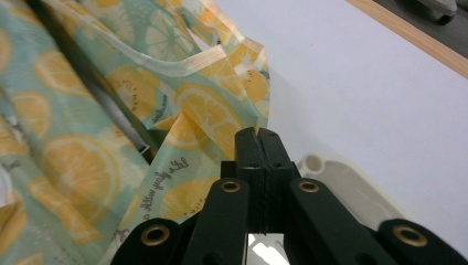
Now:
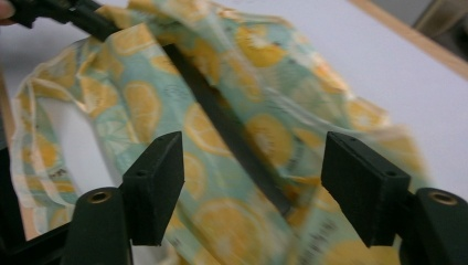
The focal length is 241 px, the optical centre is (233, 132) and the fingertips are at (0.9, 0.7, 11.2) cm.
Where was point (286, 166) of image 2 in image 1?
[152, 117]
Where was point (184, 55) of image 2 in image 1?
[48, 9]
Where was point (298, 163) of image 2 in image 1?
[163, 113]
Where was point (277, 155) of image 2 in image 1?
[142, 107]
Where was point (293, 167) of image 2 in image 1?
[158, 117]
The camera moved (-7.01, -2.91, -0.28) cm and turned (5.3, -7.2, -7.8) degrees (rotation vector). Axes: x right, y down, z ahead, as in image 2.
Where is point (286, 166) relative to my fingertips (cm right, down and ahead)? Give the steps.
In image 1: (152, 117)
Lens distortion: small
Corrected for the turn = (152, 117) rotated by (-5.3, 7.2, 7.8) degrees = (186, 131)
Disparity in x = 186 - 286 = -100 px
Pixels from centre = 186 - 233 = -47 px
Depth = (focal length * move right - pixels from centre * move ahead) / disparity = (241 * (-7.01) - (-47) * (-0.28)) / (-100) = (-1689.41 - 13.16) / (-100) = -1702.57 / (-100) = 17.0 cm
Right of the camera = (x - centre x) * depth / focal length = (286 - 233) * 17.0 / 241 = 3.7 cm
Down from the camera = (y - centre y) * depth / focal length = (166 - 132) * 17.0 / 241 = 2.4 cm
Offset = (right, down, depth) - fingertips = (3.7, 2.4, 17.0) - (0.9, 0.7, 11.2) = (2.8, 1.7, 5.8) cm
Between the fingers? no
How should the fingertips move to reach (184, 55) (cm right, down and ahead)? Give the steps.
In image 1: (48, 9)
Lens distortion: small
Corrected for the turn = (48, 9) rotated by (-5.3, 7.2, 7.8) degrees = (113, 25)
Disparity in x = 113 - 184 = -71 px
Pixels from centre = 113 - 233 = -120 px
Depth = (focal length * move right - pixels from centre * move ahead) / disparity = (241 * (-7.01) - (-120) * (-0.28)) / (-71) = (-1689.41 - 33.6) / (-71) = -1723.01 / (-71) = 24.3 cm
Right of the camera = (x - centre x) * depth / focal length = (184 - 233) * 24.3 / 241 = -4.9 cm
Down from the camera = (y - centre y) * depth / focal length = (55 - 132) * 24.3 / 241 = -7.8 cm
Offset = (right, down, depth) - fingertips = (-4.9, -7.8, 24.3) - (0.9, 0.7, 11.2) = (-5.8, -8.5, 13.1) cm
Between the fingers? no
